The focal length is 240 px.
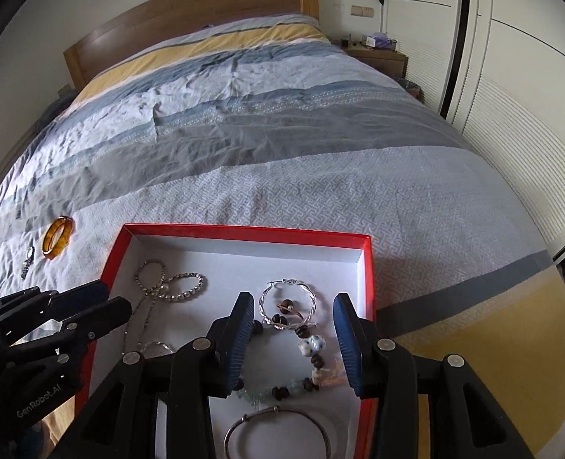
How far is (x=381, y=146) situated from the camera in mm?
267

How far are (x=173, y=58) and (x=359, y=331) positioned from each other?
4.311 ft

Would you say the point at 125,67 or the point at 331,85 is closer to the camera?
the point at 331,85

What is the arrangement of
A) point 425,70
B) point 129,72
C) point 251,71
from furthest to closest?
point 425,70 → point 129,72 → point 251,71

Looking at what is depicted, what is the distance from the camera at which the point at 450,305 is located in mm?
145

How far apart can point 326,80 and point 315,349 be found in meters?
0.505

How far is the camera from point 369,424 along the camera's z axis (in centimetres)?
8.8

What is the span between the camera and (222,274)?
0.604 ft

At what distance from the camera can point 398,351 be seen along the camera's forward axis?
6.9cm

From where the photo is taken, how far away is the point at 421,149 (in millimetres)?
260

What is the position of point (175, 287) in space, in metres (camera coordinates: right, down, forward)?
(-0.090, 0.048, 0.182)

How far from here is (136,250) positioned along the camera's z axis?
0.637 ft

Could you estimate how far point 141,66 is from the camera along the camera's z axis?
2.832ft

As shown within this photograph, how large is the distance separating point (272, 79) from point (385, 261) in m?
0.492

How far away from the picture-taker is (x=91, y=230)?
235 mm

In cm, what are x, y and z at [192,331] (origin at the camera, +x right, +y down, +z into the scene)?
(-6.9, 7.7, 16.1)

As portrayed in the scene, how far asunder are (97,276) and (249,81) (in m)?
0.504

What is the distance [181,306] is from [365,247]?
0.146 metres

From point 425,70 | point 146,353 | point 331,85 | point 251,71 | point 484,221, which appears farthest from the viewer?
point 425,70

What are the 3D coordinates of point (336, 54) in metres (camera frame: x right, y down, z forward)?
(0.169, -0.585, 0.626)

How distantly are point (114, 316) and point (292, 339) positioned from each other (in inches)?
4.75
